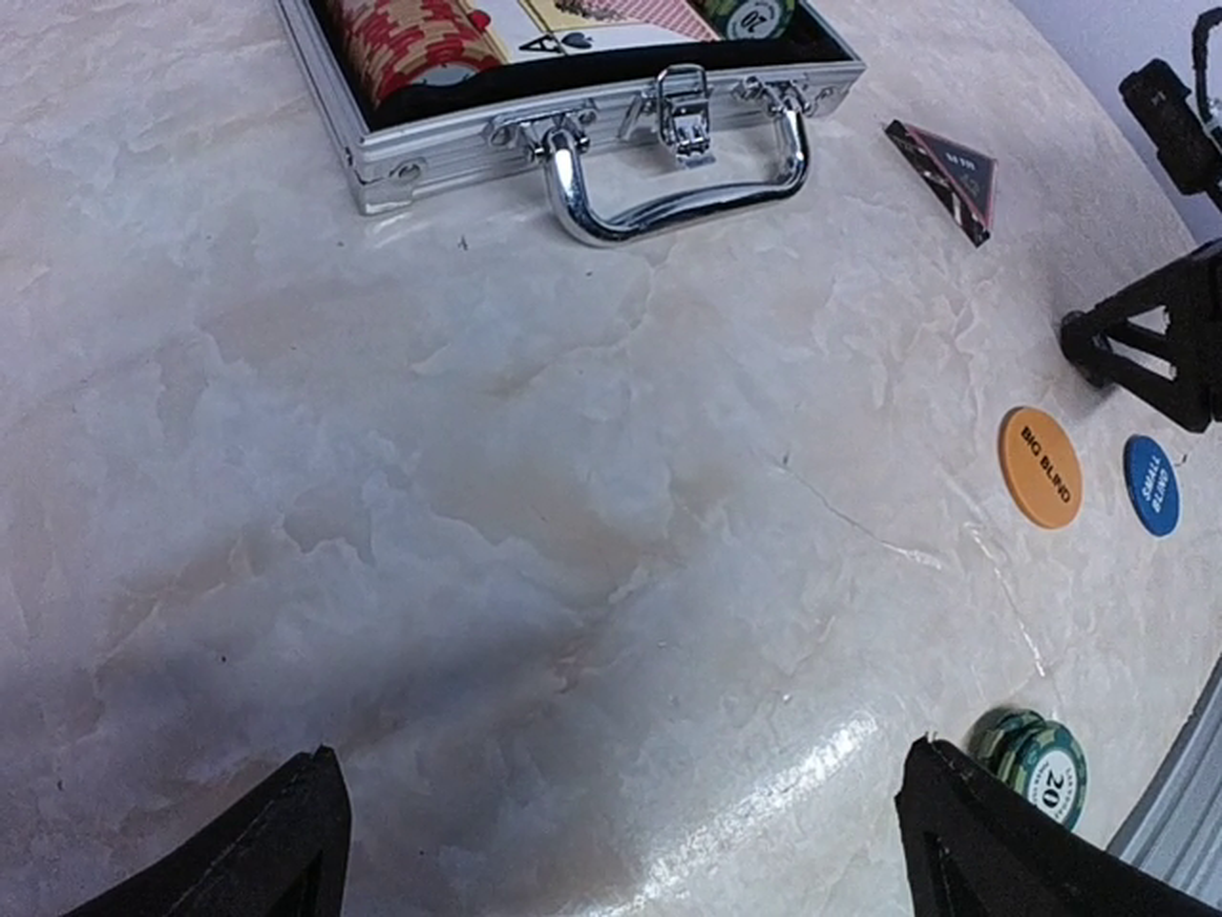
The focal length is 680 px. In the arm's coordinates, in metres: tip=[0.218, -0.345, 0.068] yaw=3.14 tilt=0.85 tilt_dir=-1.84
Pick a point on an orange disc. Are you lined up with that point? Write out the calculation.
Orange disc: at (1041, 469)
Spot straight below the gripper: (546, 761)
Offset right in the image ≈ 0.187 m
Offset up in the image ≈ 0.086 m
Image right, in the arm's axes = (cos(yaw), sin(yaw)) = (cos(3.14), sin(3.14)) = (-1.000, 0.002)
Image up, in the arm's axes = (-sin(yaw), cos(yaw)) = (-0.002, -1.000)
Move = offset right * image right + offset up * image up = 0.187 * (-1.000, 0.002) + 0.086 * (-0.002, -1.000) = (-0.187, -0.086) m
Goal = tip + move = (0.218, -0.345) + (-0.187, -0.086) = (0.031, -0.431) m
Distance to move = sqrt((-0.187)^2 + (-0.086)^2) = 0.206 m
Lined up (within 0.02 m)? 0.206 >= 0.02, so no
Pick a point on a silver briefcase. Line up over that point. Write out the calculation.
Silver briefcase: at (554, 115)
Spot straight below the gripper: (546, 761)
Offset right in the image ≈ -0.007 m
Offset up in the image ≈ 0.171 m
Image right, in the arm's axes = (cos(yaw), sin(yaw)) = (cos(3.14), sin(3.14)) = (-1.000, 0.002)
Image up, in the arm's axes = (-sin(yaw), cos(yaw)) = (-0.002, -1.000)
Move = offset right * image right + offset up * image up = -0.007 * (-1.000, 0.002) + 0.171 * (-0.002, -1.000) = (0.007, -0.171) m
Goal = tip + move = (0.218, -0.345) + (0.007, -0.171) = (0.225, -0.516) m
Distance to move = sqrt(0.007^2 + (-0.171)^2) = 0.171 m
Lined up before the move (within 0.02 m)? 0.171 >= 0.02, so no
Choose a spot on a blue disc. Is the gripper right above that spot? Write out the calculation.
Blue disc: at (1152, 482)
Spot straight below the gripper: (546, 761)
Offset right in the image ≈ 0.279 m
Offset up in the image ≈ 0.085 m
Image right, in the arm's axes = (cos(yaw), sin(yaw)) = (cos(3.14), sin(3.14)) = (-1.000, 0.002)
Image up, in the arm's axes = (-sin(yaw), cos(yaw)) = (-0.002, -1.000)
Move = offset right * image right + offset up * image up = 0.279 * (-1.000, 0.002) + 0.085 * (-0.002, -1.000) = (-0.279, -0.084) m
Goal = tip + move = (0.218, -0.345) + (-0.279, -0.084) = (-0.061, -0.429) m
Distance to move = sqrt((-0.279)^2 + (-0.084)^2) = 0.291 m
Lined up (within 0.02 m)? 0.291 >= 0.02, so no
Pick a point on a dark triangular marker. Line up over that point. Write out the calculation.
Dark triangular marker: at (961, 172)
Spot straight below the gripper: (546, 761)
Offset right in the image ≈ 0.183 m
Offset up in the image ≈ 0.226 m
Image right, in the arm's axes = (cos(yaw), sin(yaw)) = (cos(3.14), sin(3.14)) = (-1.000, 0.002)
Image up, in the arm's axes = (-sin(yaw), cos(yaw)) = (-0.002, -1.000)
Move = offset right * image right + offset up * image up = 0.183 * (-1.000, 0.002) + 0.226 * (-0.002, -1.000) = (-0.183, -0.226) m
Goal = tip + move = (0.218, -0.345) + (-0.183, -0.226) = (0.035, -0.571) m
Distance to move = sqrt((-0.183)^2 + (-0.226)^2) = 0.291 m
Lined up before the move (within 0.02 m)? 0.291 >= 0.02, so no
